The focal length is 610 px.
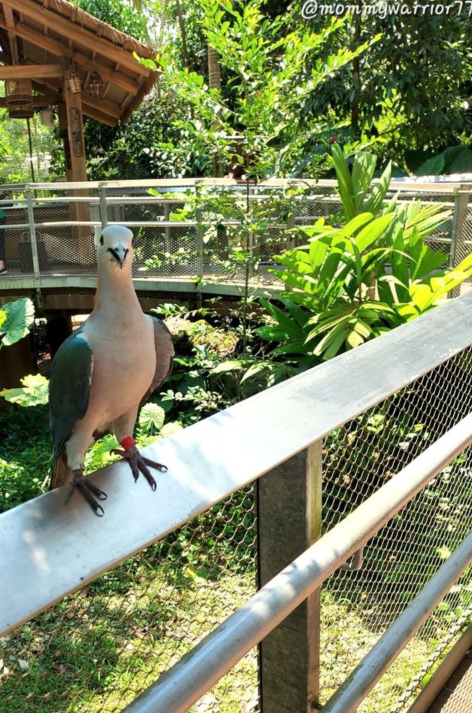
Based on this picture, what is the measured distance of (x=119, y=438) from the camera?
4.88 ft

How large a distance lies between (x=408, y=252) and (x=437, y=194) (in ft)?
4.24

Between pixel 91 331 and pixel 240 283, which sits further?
pixel 240 283

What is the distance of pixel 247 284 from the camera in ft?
16.4

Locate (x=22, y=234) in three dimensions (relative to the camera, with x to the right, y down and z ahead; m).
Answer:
(-2.80, -1.60, 8.07)

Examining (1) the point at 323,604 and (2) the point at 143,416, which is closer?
(1) the point at 323,604

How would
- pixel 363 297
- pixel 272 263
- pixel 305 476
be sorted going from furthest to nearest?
1. pixel 272 263
2. pixel 363 297
3. pixel 305 476

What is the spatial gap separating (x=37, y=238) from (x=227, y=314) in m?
2.93

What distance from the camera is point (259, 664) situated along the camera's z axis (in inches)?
43.2

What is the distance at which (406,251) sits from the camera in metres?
4.40

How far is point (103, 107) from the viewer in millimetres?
9652

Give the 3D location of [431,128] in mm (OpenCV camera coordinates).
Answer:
(2686, -3135, 8431)

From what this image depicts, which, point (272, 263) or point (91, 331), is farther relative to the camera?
point (272, 263)

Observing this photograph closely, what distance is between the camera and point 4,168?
18056 mm

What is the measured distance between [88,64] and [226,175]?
256 cm

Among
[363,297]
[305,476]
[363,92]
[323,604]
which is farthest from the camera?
[363,92]

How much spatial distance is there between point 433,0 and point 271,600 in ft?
28.3

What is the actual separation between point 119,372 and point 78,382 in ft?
0.28

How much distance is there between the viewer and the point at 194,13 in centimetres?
1155

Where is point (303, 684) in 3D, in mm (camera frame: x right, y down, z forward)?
(112, 548, 1024)

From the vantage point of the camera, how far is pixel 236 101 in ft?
16.1

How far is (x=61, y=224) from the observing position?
779cm

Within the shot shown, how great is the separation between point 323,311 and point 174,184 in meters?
2.81
